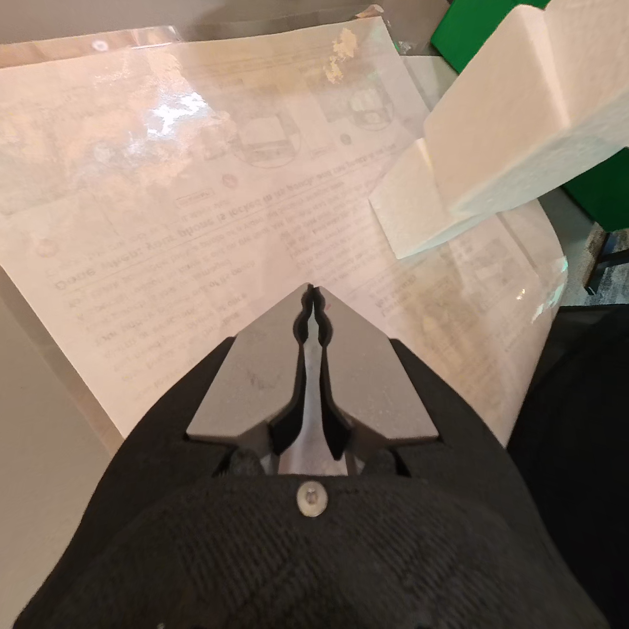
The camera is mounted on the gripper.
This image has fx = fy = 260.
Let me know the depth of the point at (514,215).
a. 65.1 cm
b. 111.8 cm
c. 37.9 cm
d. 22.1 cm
d. 22.1 cm
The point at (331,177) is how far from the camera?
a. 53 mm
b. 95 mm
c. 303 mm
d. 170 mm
d. 170 mm
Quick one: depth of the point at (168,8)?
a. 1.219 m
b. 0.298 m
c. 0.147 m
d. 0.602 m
c. 0.147 m
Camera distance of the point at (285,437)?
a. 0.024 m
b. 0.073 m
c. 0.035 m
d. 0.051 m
b. 0.073 m
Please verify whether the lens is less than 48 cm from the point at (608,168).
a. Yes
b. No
a. Yes
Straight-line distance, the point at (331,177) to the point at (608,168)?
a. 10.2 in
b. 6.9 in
a. 10.2 in
